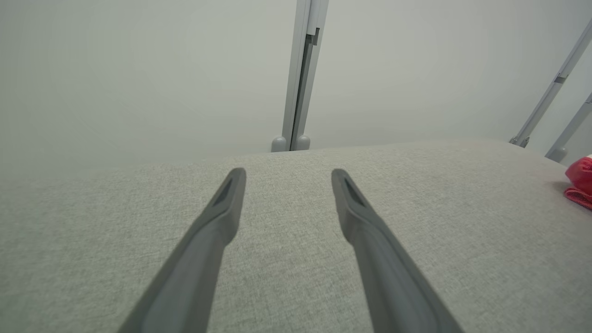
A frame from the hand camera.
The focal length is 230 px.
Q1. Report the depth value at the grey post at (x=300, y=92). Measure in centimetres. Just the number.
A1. 56.6

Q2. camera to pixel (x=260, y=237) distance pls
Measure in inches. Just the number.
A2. 6.8

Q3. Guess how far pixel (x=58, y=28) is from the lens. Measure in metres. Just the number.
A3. 0.353

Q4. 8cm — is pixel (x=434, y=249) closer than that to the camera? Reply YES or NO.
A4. NO

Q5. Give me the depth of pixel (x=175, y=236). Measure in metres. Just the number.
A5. 0.165

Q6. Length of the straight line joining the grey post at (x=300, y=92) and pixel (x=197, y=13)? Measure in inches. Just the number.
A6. 10.6

